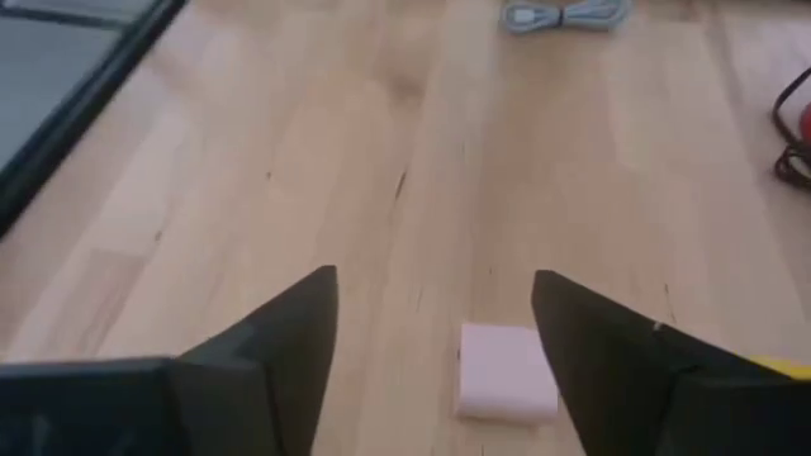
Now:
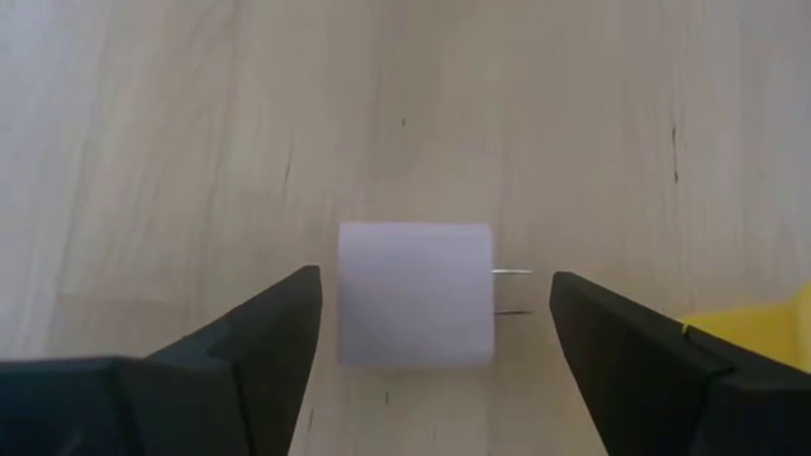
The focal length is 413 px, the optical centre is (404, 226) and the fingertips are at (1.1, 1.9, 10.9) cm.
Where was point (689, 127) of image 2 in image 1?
[676, 286]
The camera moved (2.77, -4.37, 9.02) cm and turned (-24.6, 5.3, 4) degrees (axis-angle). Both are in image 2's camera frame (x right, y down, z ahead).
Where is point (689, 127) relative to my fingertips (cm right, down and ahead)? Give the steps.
Match in image 1: (676, 286)
Lens distortion: small
Without the rotation = (676, 286) rotated by (24.6, -5.3, -4) degrees = (631, 89)
Parallax in x = 631 - 689 = -58 px
Pixels from centre = 631 - 404 = 227 px
Depth = (focal length * move right - pixels from centre * move ahead) / parallax = (413 * 2.77 - 227 * 9.02) / (-58) = (1144.01 - 2047.54) / (-58) = -903.53 / (-58) = 15.6 cm
Right of the camera: about 10.9 cm
Down from the camera: about -3.8 cm
From the fingertips = (right, down, depth) - fingertips = (10.9, -3.8, 15.6) - (1.1, 1.9, 10.9) = (9.8, -5.7, 4.7) cm
Would closing now pinch that exact spot? no
